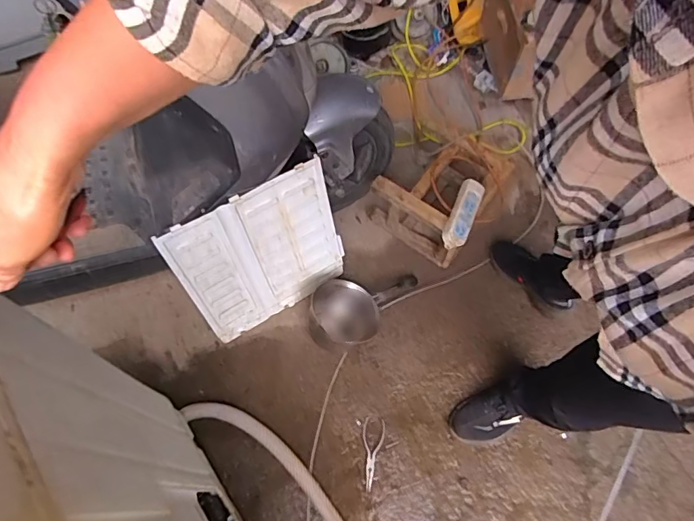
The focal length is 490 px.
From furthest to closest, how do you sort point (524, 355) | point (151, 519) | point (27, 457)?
point (524, 355) > point (151, 519) > point (27, 457)

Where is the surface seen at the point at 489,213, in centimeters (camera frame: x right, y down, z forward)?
(35.1, -11.7, 119.9)

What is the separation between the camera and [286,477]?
1.12m

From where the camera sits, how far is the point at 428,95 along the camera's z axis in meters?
1.45

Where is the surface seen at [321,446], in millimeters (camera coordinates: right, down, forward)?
(-57, 425, 1132)

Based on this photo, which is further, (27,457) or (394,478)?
(394,478)

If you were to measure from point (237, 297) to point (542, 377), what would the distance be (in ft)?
2.20

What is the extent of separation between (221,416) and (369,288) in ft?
1.55

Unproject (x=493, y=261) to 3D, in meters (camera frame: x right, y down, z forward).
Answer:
(0.386, 0.002, 1.275)

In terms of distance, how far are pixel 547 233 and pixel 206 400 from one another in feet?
3.22

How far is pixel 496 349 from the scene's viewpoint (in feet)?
3.99

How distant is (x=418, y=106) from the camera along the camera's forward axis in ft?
4.74

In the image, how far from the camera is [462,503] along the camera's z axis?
1.08 metres

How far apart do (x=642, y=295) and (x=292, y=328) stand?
1.03m

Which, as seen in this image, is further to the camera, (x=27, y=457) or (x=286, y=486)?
(x=286, y=486)

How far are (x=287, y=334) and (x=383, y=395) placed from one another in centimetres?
27.8

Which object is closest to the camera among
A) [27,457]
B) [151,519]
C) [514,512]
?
[27,457]

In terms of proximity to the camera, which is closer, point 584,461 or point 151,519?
point 151,519

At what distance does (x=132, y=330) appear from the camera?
4.069ft

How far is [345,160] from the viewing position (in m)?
1.13

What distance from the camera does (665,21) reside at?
15.5 cm

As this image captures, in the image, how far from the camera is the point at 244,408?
116.2 centimetres

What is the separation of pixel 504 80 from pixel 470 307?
0.60 meters
